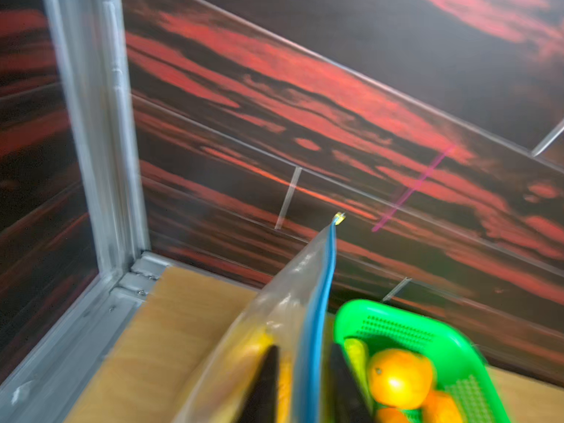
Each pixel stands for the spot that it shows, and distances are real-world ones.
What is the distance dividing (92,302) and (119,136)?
24.9 cm

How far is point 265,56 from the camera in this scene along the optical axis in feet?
0.74

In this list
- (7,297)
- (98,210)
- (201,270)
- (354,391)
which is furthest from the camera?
(201,270)

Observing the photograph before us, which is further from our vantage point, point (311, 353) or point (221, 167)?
point (221, 167)

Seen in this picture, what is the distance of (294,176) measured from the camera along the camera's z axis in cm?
29.3

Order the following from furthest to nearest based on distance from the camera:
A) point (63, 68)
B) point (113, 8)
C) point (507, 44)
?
point (63, 68)
point (113, 8)
point (507, 44)

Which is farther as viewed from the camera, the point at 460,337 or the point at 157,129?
the point at 460,337

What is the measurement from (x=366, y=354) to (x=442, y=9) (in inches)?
16.37

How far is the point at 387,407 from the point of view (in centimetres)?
32.5

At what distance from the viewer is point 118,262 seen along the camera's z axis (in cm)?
44.0

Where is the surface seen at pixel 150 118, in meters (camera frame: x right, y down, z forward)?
(-0.143, -0.096, 0.285)

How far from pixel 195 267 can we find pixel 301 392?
39.7cm

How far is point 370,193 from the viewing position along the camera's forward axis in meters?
0.29

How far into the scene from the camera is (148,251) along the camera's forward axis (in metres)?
0.43

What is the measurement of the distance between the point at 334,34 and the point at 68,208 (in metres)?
0.37

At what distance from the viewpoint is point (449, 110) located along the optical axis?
0.728ft

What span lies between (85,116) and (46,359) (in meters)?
0.29

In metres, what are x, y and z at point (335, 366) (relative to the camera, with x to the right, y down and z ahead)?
(0.018, 0.047, 0.078)

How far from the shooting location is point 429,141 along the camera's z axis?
0.24 m

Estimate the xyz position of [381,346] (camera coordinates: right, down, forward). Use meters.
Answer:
(0.170, 0.214, 0.405)

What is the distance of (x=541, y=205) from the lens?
10.33 inches

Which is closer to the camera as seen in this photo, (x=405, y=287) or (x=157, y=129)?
(x=157, y=129)

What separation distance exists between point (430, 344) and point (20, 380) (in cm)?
56.8
